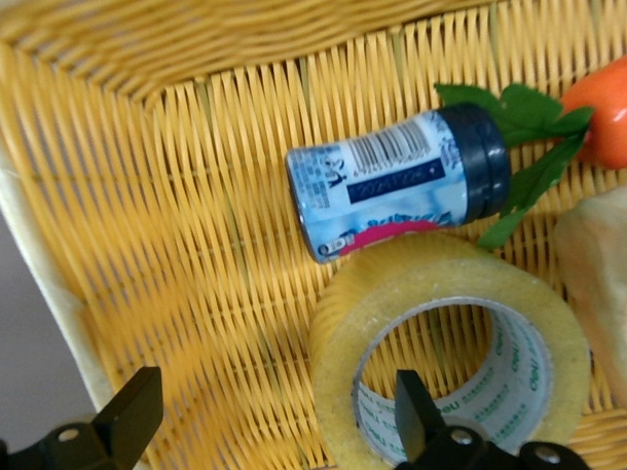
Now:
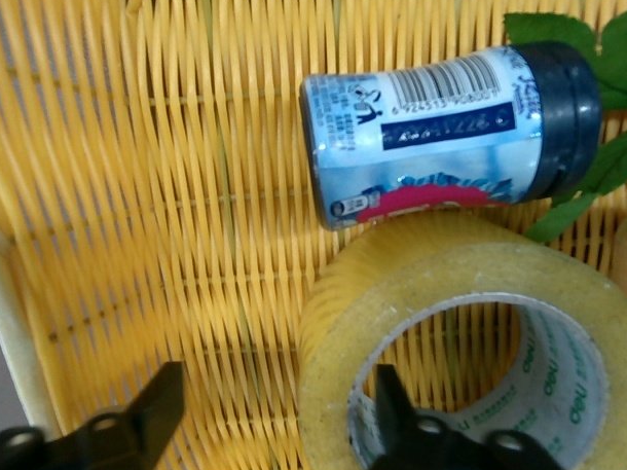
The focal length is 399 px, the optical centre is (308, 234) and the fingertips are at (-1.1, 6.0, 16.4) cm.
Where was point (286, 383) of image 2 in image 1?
[304, 388]
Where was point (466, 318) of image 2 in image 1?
[445, 316]
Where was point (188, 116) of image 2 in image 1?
[200, 184]
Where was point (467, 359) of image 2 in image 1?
[452, 350]
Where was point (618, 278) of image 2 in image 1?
[560, 268]
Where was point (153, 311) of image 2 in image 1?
[189, 342]
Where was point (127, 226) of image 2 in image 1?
[162, 277]
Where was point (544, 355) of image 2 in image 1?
[508, 339]
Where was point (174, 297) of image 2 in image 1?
[204, 329]
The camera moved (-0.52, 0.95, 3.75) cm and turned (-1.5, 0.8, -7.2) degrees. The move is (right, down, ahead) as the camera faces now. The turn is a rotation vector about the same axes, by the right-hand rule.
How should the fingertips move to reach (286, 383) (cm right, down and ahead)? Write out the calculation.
Same point in image 1: (304, 388)
Lens distortion: small
Without the rotation = (304, 388) rotated by (1.5, -0.8, 7.2) degrees = (280, 374)
Disparity in y = 374 - 383 = -9 px, too small to triangulate
Depth by eye ≈ 17.8 cm
Right of the camera = (x - centre x) × depth / focal length = (286 - 308) × 17.8 / 399 = -1.0 cm
Down from the camera = (y - centre y) × depth / focal length = (383 - 234) × 17.8 / 399 = 6.6 cm
Offset = (right, down, depth) - fingertips = (-1.0, 6.6, 17.8) - (-1.1, 6.0, 16.4) = (0.1, 0.6, 1.4) cm
Would the fingertips close on that exact spot? maybe
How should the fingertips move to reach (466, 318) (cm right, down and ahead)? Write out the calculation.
Same point in image 1: (445, 316)
Lens distortion: small
Without the rotation = (445, 316) rotated by (1.5, -0.8, 7.2) degrees = (428, 321)
Disparity in x = 428 - 466 = -38 px
Pixels from centre = 428 - 308 = 120 px
Depth = (focal length × move right - pixels from centre × move ahead) / disparity = (399 × (-0.52) - 120 × 3.75) / (-38) = (-207.48 - 450) / (-38) = -657.48 / (-38) = 17.3 cm
Right of the camera = (x - centre x) × depth / focal length = (466 - 308) × 17.3 / 399 = 6.9 cm
Down from the camera = (y - centre y) × depth / focal length = (318 - 234) × 17.3 / 399 = 3.6 cm
Offset = (right, down, depth) - fingertips = (6.9, 3.6, 17.3) - (-1.1, 6.0, 16.4) = (8.0, -2.4, 0.9) cm
Would the fingertips close on that exact spot? no
